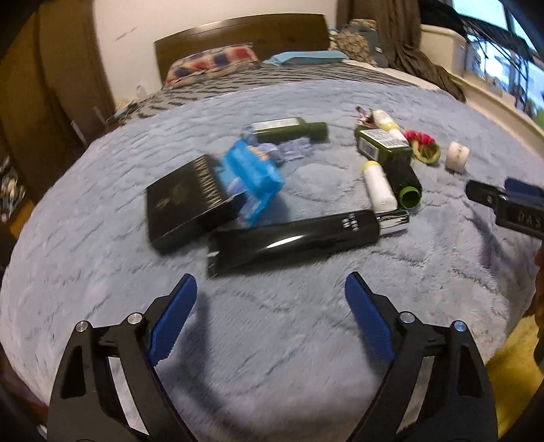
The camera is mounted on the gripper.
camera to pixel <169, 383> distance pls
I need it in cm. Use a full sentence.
Pixel <169, 383> sits 7.7 cm from the camera.

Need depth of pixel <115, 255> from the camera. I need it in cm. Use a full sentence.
From where the picture was taken, pixel <115, 255> is about 14.1 cm away.

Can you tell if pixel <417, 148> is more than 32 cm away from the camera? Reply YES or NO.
NO.

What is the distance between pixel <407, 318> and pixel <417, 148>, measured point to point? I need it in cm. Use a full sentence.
Pixel <407, 318> and pixel <417, 148> sit about 20.9 cm from each other.

